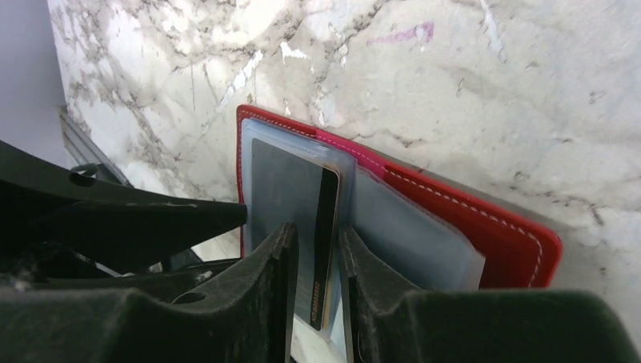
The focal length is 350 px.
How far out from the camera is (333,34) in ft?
0.451

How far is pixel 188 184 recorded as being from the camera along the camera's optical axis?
0.883 feet

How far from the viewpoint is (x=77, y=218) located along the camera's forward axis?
14.5 centimetres

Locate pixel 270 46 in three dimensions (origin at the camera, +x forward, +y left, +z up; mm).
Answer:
(166, 24, 64)

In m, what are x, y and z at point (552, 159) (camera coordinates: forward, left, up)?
(0.093, -0.064, 0.006)

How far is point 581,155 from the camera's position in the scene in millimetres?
88

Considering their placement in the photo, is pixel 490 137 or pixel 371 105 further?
pixel 371 105

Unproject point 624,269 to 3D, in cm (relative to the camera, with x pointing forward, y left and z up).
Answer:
(8.6, -7.9, -2.3)

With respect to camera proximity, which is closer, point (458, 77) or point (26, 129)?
point (458, 77)

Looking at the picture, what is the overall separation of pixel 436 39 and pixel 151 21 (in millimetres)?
224

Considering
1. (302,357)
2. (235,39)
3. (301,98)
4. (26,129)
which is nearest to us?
(301,98)

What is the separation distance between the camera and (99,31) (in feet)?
1.109

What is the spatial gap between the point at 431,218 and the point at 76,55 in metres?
0.473

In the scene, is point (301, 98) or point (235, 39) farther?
point (235, 39)

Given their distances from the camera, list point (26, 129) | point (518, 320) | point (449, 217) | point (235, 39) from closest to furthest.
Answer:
point (518, 320), point (449, 217), point (235, 39), point (26, 129)

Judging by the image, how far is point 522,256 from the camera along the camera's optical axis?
4.03 inches

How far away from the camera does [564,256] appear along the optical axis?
0.096 meters

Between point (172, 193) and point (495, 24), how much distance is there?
0.272 meters

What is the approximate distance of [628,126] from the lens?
0.080 meters

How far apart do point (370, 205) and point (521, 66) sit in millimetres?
70

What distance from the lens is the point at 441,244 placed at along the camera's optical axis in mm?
117

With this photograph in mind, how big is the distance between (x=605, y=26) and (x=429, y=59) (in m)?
0.045

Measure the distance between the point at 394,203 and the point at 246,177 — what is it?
3.49 inches
